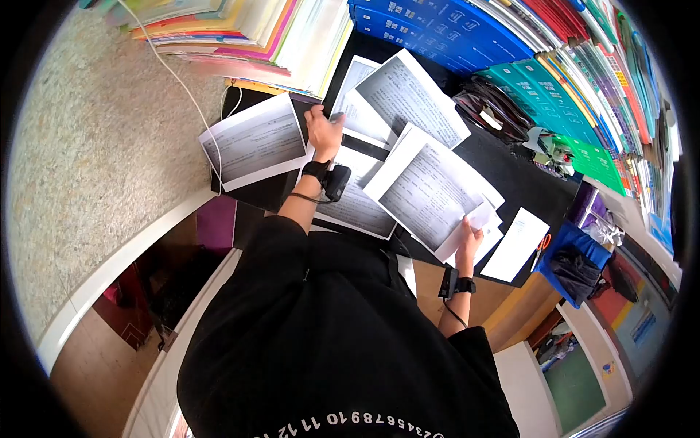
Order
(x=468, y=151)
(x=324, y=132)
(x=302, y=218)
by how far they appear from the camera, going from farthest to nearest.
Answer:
(x=468, y=151)
(x=324, y=132)
(x=302, y=218)

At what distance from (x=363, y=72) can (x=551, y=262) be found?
1531mm

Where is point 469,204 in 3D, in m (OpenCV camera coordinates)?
(0.304, -0.017, 0.496)

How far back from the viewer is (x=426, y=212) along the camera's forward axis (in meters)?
0.539

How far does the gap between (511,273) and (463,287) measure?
21.75 inches

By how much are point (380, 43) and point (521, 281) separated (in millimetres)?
1038

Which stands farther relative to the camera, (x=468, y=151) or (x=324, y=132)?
(x=468, y=151)

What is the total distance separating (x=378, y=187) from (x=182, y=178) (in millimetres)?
530

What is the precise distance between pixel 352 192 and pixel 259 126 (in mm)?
322

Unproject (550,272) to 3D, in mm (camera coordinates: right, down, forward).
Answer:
(1397, 419, 1003)

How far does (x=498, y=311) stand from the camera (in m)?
1.664

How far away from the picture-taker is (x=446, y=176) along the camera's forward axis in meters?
0.506

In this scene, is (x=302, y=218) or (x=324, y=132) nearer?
(x=302, y=218)

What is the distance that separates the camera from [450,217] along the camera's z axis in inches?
20.67

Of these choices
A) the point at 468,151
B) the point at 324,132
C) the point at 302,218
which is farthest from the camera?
the point at 468,151

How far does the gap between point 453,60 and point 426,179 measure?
1.026 feet

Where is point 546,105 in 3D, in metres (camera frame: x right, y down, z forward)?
(0.440, -0.234, 0.300)

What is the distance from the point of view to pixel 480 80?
375mm

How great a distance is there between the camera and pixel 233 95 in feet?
1.663

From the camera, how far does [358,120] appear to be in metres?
0.536

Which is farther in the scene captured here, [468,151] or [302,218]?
[468,151]

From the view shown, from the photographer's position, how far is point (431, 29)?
0.293m

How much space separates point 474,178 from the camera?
46.4 centimetres
